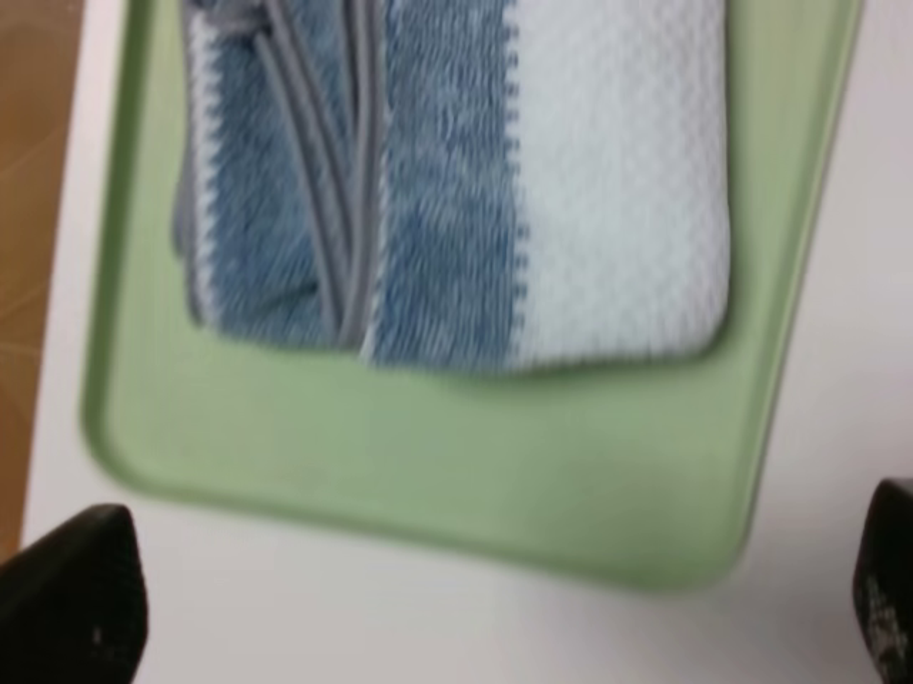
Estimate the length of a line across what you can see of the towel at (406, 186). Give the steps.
Real span: about 17.6 cm
Endpoints: (193, 186), (726, 186)
Span in pixels = 726 - 193 = 533 px
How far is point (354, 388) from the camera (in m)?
0.343
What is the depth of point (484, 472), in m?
0.342
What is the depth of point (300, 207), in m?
0.292
